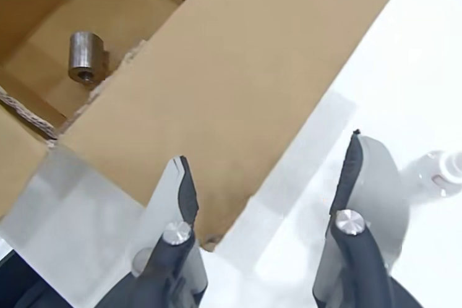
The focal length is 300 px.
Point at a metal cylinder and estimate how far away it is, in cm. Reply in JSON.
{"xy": [86, 47], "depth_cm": 34.2}
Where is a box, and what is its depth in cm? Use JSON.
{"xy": [226, 23], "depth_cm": 20.2}
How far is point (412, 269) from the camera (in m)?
0.295
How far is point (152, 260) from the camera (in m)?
0.081
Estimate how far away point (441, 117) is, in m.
0.340
